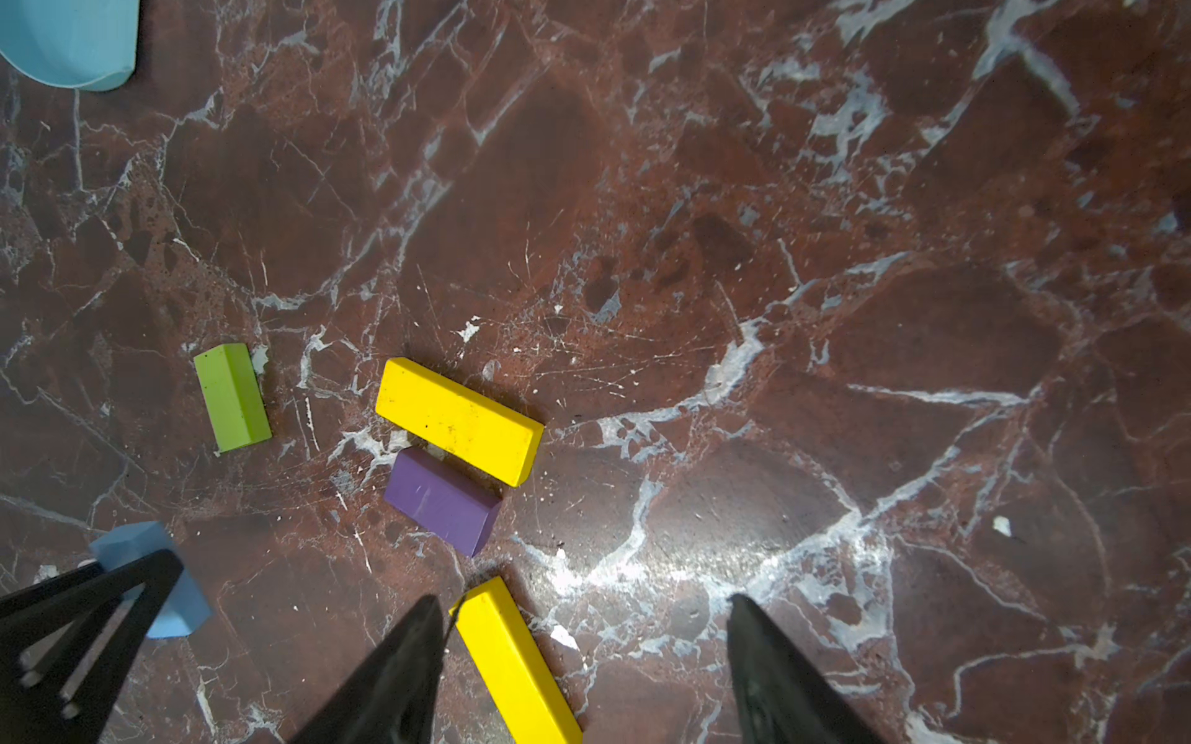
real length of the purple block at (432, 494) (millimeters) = 64
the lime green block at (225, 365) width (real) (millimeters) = 33
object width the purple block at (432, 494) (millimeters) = 34
